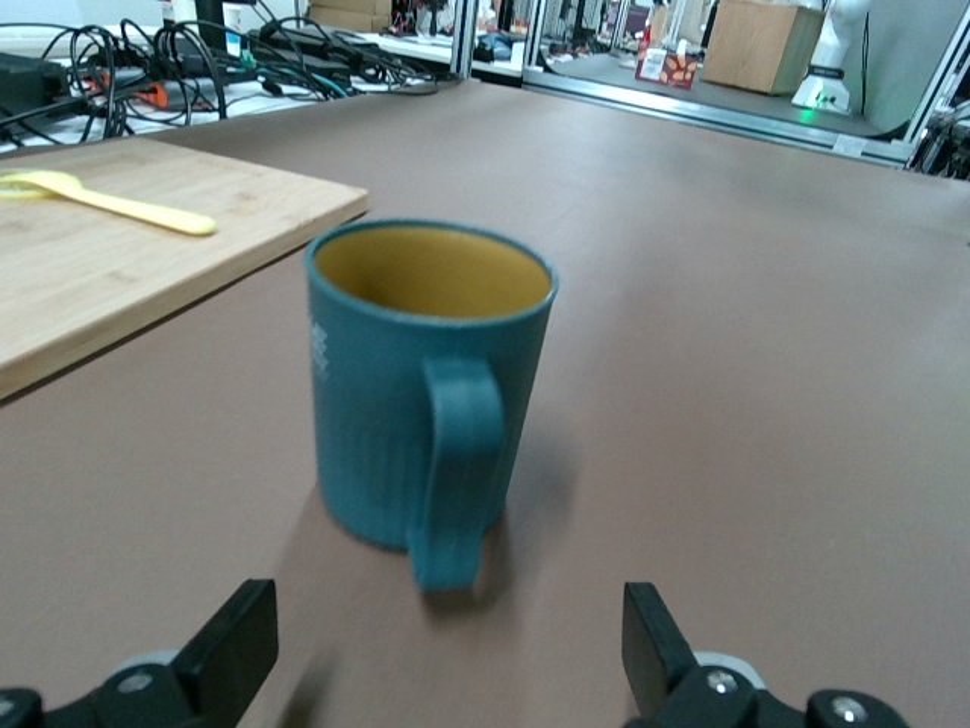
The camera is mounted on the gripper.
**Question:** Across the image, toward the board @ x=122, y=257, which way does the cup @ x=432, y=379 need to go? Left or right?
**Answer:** left

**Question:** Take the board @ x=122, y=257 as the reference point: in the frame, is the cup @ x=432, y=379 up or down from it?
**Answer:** down

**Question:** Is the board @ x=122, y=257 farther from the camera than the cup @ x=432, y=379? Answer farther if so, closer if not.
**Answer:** farther

